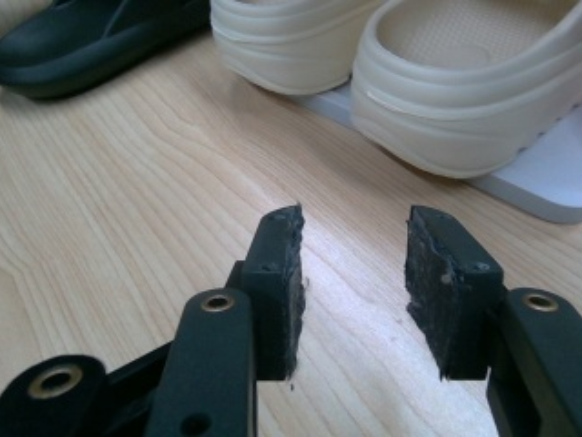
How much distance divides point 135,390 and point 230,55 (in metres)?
0.192

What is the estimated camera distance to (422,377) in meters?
0.144

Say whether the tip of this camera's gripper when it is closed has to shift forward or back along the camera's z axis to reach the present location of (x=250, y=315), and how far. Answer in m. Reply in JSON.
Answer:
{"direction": "back", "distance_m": 0.042}

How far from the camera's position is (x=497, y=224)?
17.7cm

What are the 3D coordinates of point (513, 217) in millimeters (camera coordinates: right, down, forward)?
(105, 0, 177)

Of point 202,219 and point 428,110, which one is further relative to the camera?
point 202,219

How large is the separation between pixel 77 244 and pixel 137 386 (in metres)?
0.163

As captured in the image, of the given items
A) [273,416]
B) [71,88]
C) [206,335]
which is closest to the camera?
[206,335]

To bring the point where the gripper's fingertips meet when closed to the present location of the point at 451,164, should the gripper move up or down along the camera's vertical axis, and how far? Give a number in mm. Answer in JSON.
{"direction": "up", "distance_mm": 30}

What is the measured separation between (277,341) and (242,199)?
136 millimetres

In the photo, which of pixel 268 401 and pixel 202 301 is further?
pixel 268 401

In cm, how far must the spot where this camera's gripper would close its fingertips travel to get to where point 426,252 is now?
2.6

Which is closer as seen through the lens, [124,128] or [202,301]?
[202,301]

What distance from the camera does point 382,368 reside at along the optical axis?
148mm

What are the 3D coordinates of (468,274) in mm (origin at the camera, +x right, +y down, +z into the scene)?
(33, 10, 71)

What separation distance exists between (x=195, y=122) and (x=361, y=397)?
184mm

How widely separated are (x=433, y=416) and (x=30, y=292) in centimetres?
18.6

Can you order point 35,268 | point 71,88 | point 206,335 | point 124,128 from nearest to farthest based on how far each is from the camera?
1. point 206,335
2. point 35,268
3. point 124,128
4. point 71,88

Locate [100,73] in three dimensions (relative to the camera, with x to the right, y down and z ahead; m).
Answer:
(-0.130, -0.100, 0.283)

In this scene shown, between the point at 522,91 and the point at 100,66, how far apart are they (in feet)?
0.860

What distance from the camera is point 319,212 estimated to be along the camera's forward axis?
7.72 inches

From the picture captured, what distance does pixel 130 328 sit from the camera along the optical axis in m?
0.176

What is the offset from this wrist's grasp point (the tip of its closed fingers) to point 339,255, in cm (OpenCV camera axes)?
(0.4, 1.1, 6.9)

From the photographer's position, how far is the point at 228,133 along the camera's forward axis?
0.784 ft

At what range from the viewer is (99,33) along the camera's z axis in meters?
0.281

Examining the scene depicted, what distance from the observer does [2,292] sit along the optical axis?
0.197 m

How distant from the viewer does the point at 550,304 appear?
0.216ft
